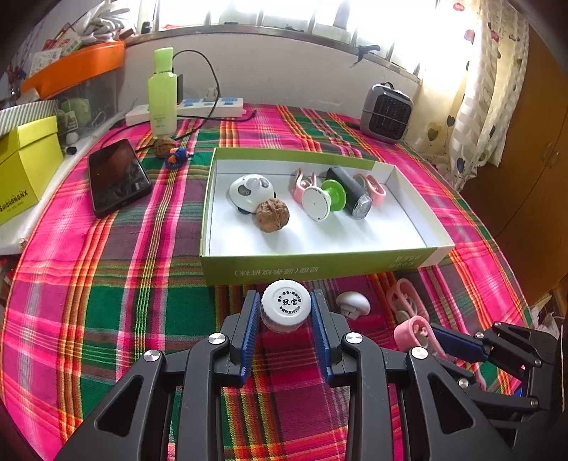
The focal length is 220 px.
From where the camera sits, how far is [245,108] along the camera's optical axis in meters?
0.424

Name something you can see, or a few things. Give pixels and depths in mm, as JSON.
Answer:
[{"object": "white round gadget", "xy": [250, 192], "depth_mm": 196}, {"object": "walnut", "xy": [272, 215], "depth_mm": 180}, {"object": "phone", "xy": [115, 176], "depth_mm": 198}, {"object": "green-and-white box", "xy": [320, 264], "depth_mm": 150}, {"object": "small white-capped jar", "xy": [286, 303], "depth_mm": 110}, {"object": "black cylinder", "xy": [350, 195], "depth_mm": 217}]

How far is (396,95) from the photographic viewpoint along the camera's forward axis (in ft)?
1.149

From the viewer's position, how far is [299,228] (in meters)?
0.202

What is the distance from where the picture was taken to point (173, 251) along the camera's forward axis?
0.535ft

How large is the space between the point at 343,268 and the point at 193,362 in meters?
0.127

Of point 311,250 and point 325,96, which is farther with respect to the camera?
point 325,96

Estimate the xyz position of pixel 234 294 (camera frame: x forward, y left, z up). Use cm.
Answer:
(15.1, 3.5, -3.8)

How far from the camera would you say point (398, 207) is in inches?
10.17

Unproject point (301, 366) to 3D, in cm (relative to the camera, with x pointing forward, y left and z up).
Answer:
(12.6, -1.2, -8.2)

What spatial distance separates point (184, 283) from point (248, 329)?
3.38 inches

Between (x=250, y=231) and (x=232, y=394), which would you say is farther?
(x=250, y=231)

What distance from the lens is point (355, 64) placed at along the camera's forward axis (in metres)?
0.467

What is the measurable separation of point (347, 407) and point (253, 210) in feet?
0.585

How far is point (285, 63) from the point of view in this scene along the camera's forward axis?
44.9 cm

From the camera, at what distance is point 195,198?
0.207 meters

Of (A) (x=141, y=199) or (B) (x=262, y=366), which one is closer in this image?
(B) (x=262, y=366)

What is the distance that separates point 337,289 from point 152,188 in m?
0.216
